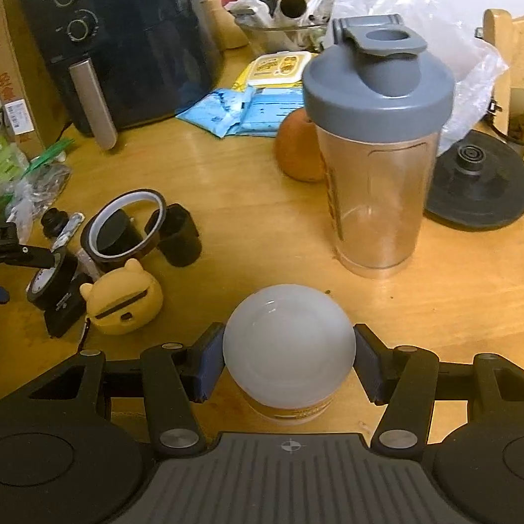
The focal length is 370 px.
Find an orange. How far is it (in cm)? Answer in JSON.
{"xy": [297, 146], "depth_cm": 35.8}
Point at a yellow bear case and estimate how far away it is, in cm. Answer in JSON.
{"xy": [123, 298], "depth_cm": 28.4}
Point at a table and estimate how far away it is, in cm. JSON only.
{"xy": [245, 215], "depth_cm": 38.0}
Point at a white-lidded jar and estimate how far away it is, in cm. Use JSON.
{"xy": [290, 345], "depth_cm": 12.3}
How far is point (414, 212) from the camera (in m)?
0.253
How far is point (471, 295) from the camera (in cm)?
28.7
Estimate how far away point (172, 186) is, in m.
0.429
